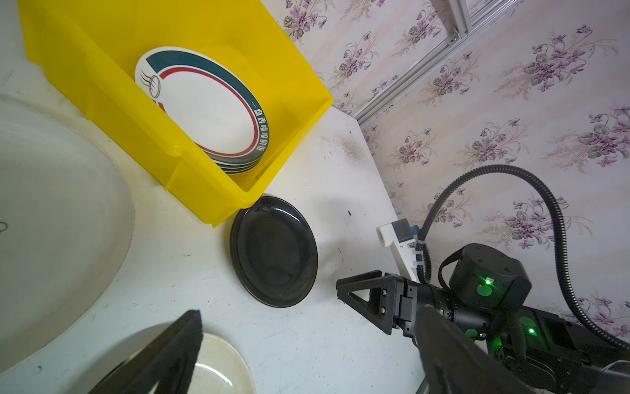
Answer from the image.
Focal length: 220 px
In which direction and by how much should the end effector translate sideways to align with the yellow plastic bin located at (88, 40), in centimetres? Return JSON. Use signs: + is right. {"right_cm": -17.3}
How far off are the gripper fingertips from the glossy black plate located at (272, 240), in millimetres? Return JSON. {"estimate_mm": 246}
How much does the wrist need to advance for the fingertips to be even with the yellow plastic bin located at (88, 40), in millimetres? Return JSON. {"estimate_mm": 147}
